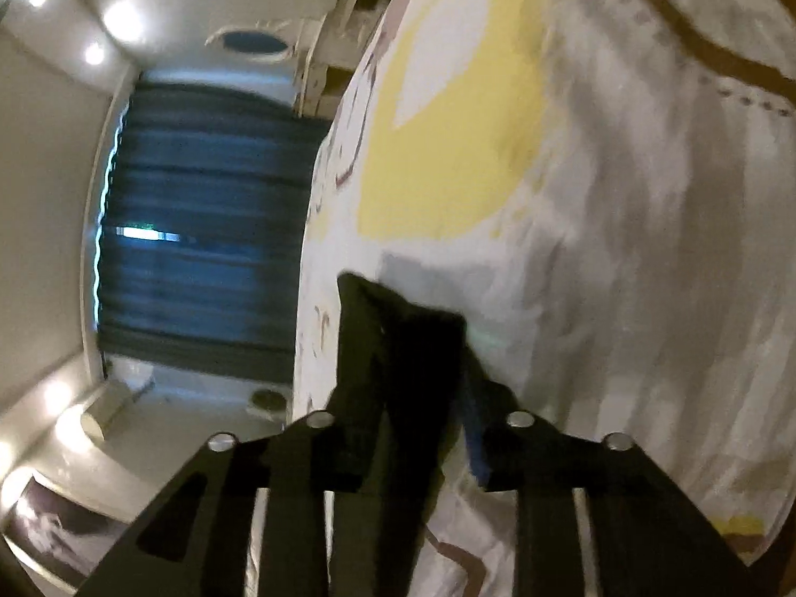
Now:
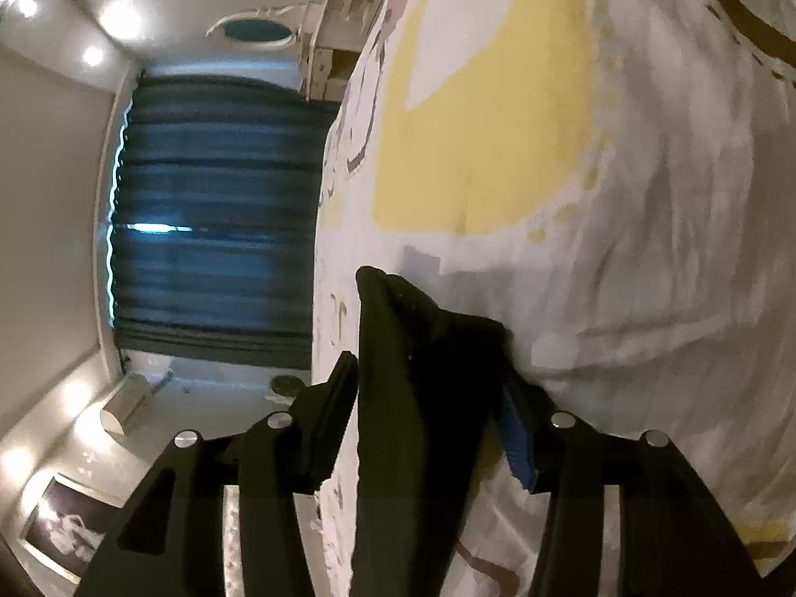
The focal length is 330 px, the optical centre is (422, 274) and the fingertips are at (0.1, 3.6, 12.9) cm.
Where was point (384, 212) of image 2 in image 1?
[368, 224]
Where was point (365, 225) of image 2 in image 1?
[349, 238]
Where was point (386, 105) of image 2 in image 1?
[375, 124]
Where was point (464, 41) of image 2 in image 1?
[442, 66]
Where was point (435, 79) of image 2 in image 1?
[417, 99]
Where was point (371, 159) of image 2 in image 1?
[358, 176]
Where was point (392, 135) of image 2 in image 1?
[379, 153]
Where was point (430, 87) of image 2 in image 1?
[415, 108]
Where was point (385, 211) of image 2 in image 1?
[369, 223]
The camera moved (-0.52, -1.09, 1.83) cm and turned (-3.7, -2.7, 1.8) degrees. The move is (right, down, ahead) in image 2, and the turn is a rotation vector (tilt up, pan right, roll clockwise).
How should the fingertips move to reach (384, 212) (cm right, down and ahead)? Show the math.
Same point in image 1: (368, 224)
Lens distortion: small
With the camera's turn undone = (368, 224) rotated by (3.7, 2.7, -1.8) degrees = (381, 204)
Shift in y = 204 − 212 = -8 px, too small to triangulate
Estimated depth ≈ 26.0 cm
Right of the camera = (x − centre x) × depth / focal length = (384 − 422) × 26.0 / 330 = -3.0 cm
Down from the camera = (y − centre y) × depth / focal length = (212 − 274) × 26.0 / 330 = -4.9 cm
Offset = (right, down, depth) − fingertips = (-3.0, -4.9, 26.0) − (0.1, 3.6, 12.9) = (-3.1, -8.5, 13.1) cm
Would the fingertips close on that exact spot? no
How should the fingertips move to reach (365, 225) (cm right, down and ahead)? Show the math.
Same point in image 1: (349, 238)
Lens distortion: small
With the camera's turn undone = (349, 238) rotated by (3.7, 2.7, -1.8) degrees = (363, 219)
Shift in y = 219 − 225 = -6 px, too small to triangulate
Estimated depth ≈ 33.2 cm
Right of the camera ≈ -5.8 cm
Down from the camera ≈ -5.1 cm
Offset = (right, down, depth) − fingertips = (-5.8, -5.1, 33.2) − (0.1, 3.6, 12.9) = (-5.9, -8.7, 20.3) cm
Would the fingertips close on that exact spot? no
